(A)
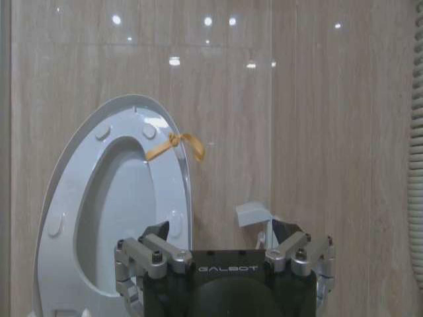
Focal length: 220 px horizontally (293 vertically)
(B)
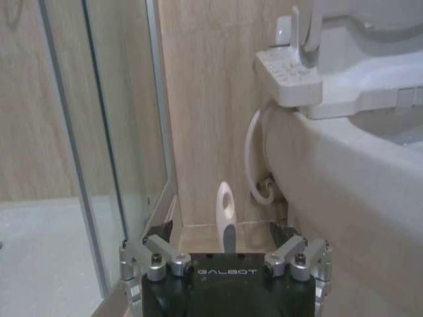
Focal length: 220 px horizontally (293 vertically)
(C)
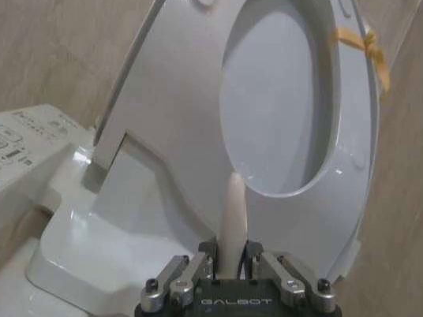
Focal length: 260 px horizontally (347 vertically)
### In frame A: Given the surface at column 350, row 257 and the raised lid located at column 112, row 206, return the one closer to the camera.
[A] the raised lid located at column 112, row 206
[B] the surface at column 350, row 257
B

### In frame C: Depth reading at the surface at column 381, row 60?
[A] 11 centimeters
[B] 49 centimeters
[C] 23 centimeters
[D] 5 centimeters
B

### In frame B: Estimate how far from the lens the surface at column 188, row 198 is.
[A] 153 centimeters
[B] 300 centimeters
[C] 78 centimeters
C

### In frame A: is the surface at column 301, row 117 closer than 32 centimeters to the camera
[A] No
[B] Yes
A

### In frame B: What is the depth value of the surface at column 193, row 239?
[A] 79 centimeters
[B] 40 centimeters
A

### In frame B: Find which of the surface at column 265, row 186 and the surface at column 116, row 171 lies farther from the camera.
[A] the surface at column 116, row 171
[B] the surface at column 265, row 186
B

